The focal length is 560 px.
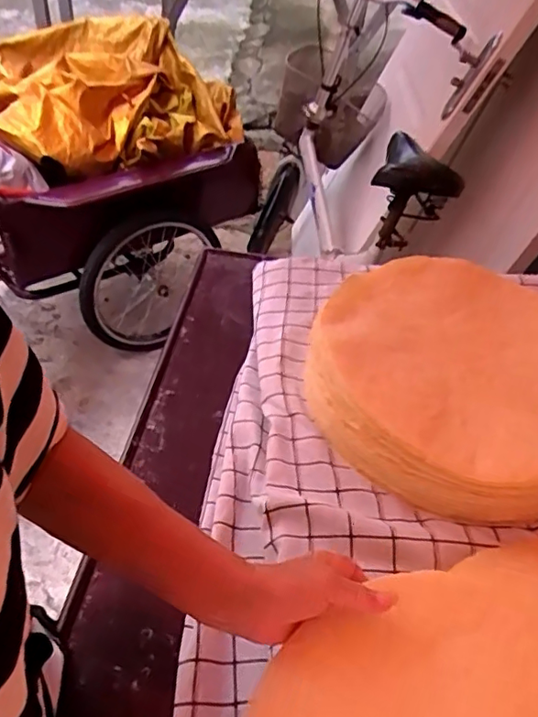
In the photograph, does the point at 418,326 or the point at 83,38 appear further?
the point at 83,38

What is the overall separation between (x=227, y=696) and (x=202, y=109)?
1.630 metres

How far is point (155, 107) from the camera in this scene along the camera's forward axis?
1581mm

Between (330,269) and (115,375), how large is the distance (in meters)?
1.114

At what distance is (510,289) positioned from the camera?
0.745 meters

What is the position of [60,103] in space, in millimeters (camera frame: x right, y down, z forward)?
(-502, -614, 1408)

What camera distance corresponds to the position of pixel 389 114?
1793 millimetres

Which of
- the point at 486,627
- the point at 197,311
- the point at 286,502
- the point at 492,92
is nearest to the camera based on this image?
the point at 486,627

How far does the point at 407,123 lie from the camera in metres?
1.722

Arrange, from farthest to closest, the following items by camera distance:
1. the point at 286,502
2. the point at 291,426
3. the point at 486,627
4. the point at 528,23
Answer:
the point at 528,23 > the point at 291,426 > the point at 286,502 > the point at 486,627

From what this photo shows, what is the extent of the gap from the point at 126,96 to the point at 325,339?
1185mm

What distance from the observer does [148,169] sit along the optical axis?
59.42 inches

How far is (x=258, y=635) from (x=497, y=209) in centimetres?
123.7

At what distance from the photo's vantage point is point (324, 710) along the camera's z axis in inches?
14.73

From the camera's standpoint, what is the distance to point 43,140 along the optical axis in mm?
1400

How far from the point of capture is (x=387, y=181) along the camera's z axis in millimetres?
1169

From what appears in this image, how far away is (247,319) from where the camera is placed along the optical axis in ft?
2.753

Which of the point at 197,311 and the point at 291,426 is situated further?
the point at 197,311

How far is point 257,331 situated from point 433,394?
27.6 centimetres

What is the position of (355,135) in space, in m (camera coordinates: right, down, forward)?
(0.267, -0.686, 1.772)

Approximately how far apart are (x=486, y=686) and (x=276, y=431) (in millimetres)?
337

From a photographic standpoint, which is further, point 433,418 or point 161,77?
point 161,77

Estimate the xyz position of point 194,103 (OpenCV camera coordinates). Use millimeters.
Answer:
(-220, -757, 1727)
